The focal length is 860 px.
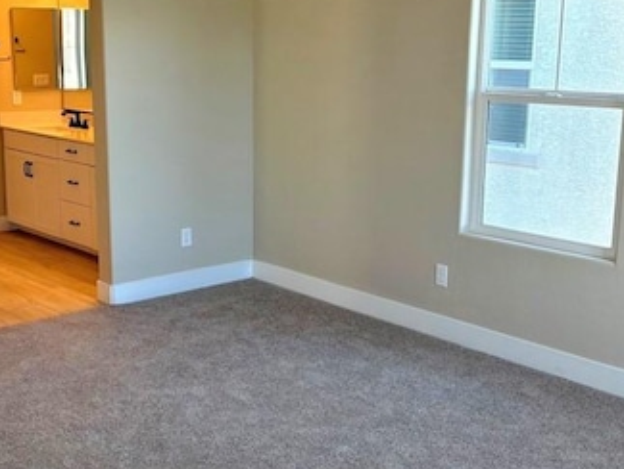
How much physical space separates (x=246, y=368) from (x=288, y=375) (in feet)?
0.74

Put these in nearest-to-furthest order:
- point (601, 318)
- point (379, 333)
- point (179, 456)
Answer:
point (179, 456) → point (601, 318) → point (379, 333)

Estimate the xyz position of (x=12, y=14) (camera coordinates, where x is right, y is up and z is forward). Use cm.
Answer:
(-237, 174, 677)

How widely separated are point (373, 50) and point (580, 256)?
5.32ft

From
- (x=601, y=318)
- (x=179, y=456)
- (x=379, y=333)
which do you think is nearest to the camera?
(x=179, y=456)

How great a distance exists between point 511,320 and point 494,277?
0.23 m

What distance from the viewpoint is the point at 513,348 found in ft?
14.3

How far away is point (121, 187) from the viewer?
507cm

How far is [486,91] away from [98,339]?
2395 mm

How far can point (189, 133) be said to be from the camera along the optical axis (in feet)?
17.5

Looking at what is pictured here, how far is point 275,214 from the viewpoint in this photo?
5.61 m

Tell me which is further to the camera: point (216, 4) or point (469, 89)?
point (216, 4)

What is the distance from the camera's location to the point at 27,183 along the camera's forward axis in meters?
6.59

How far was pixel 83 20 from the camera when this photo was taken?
22.4 ft

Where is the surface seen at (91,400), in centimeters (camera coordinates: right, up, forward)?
(-98, -74, 380)

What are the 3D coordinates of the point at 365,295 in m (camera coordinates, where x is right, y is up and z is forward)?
(0.32, -0.36, 5.09)

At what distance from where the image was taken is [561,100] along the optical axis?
404 centimetres

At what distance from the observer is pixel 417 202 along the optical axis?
4.71 meters

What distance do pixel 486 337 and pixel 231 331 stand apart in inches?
53.9

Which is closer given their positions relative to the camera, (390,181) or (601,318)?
(601,318)

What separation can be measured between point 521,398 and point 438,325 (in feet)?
2.84

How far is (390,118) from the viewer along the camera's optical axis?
4.76 m

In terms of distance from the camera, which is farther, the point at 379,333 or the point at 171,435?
the point at 379,333
